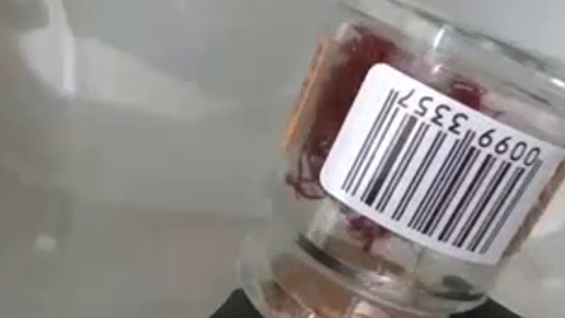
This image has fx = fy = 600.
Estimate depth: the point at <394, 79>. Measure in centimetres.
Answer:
7.5cm
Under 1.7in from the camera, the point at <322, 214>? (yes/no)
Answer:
no
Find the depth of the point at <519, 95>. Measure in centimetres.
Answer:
7.2cm
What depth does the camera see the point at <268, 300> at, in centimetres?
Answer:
8.9cm
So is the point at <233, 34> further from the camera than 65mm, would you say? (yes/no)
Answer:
yes
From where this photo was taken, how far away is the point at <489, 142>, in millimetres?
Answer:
72mm
